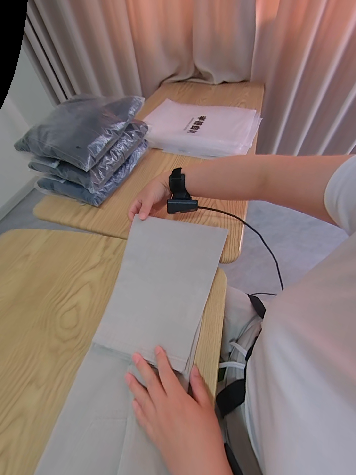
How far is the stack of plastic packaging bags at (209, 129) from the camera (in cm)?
69.9
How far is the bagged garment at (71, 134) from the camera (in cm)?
47.9
